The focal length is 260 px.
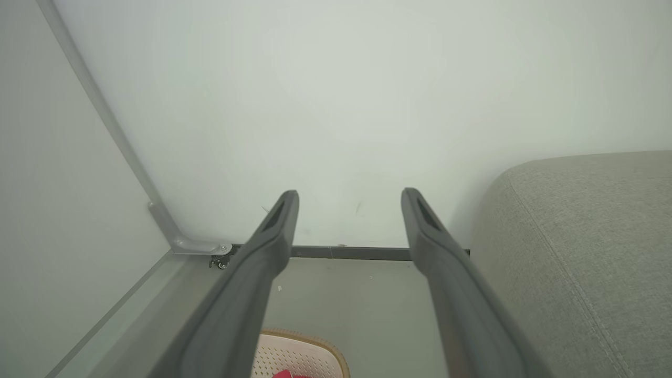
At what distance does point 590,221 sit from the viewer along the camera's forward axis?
28.9 cm

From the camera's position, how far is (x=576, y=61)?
39.7 cm

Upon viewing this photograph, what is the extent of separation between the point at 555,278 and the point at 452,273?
30.0 cm

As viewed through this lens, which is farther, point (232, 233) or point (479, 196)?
point (232, 233)

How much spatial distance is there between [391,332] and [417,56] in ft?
1.852

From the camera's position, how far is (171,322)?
684mm

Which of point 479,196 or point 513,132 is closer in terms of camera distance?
point 513,132

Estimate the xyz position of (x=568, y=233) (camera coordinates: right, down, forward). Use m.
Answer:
(0.269, 0.053, 0.293)

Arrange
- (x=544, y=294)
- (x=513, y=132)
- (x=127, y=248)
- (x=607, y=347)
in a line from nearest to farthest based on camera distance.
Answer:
1. (x=607, y=347)
2. (x=544, y=294)
3. (x=513, y=132)
4. (x=127, y=248)

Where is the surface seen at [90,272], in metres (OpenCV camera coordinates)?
(-0.586, 0.202, 0.592)

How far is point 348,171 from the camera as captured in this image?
60.6cm

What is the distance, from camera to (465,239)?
25.26 inches

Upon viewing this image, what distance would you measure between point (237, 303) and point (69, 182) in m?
0.758

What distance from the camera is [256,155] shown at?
0.633 meters

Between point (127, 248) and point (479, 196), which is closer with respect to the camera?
point (479, 196)

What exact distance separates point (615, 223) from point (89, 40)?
97.9cm

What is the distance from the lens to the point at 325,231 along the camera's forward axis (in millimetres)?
730

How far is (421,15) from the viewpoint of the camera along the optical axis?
412 millimetres

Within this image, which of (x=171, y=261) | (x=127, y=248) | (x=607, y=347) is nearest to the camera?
(x=607, y=347)

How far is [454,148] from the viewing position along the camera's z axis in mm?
522

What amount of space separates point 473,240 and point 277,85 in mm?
515

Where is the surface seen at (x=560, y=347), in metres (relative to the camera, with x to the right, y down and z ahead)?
(0.216, 0.154, 0.240)

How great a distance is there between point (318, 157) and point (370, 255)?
1.078 ft
